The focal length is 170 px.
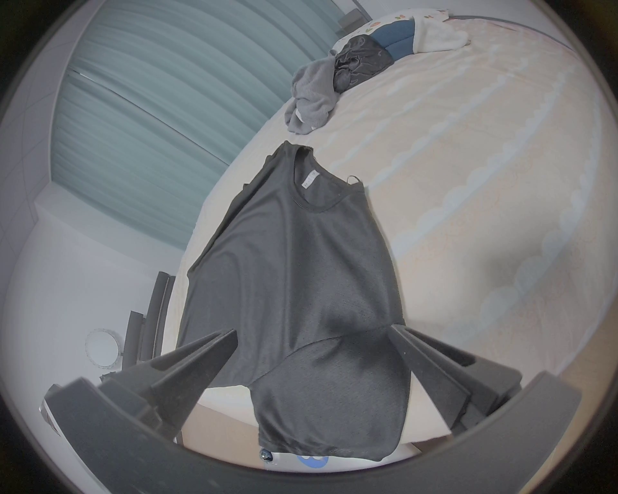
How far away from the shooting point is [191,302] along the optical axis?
41.3cm

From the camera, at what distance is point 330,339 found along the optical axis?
12.5 cm

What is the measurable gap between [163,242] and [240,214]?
2.720 meters

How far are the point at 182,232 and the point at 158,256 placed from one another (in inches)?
22.36

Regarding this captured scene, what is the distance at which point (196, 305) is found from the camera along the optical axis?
1.245 feet

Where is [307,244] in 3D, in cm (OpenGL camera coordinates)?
(-0.1, 0.3, -19.3)

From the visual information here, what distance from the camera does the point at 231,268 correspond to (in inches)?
12.12

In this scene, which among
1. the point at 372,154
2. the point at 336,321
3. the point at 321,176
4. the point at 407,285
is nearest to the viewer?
the point at 407,285

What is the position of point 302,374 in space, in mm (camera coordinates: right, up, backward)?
(-6, -113, -126)

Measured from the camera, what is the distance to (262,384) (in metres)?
0.147

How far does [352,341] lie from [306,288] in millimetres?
71

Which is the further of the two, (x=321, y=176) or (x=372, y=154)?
(x=321, y=176)

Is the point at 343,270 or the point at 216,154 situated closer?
the point at 343,270

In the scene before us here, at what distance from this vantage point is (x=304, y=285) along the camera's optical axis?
0.557ft

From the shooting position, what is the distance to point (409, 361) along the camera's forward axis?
6.5 centimetres

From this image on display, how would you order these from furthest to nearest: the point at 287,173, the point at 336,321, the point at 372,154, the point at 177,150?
the point at 177,150, the point at 287,173, the point at 372,154, the point at 336,321

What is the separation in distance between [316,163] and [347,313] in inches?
9.02

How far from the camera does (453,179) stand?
10.8 cm

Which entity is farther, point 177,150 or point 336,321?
point 177,150

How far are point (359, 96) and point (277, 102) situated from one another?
1325mm

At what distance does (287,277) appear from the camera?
0.189 m

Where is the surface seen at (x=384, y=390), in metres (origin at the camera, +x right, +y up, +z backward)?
(0.051, -0.096, -0.085)

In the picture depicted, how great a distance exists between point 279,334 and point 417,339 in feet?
0.446
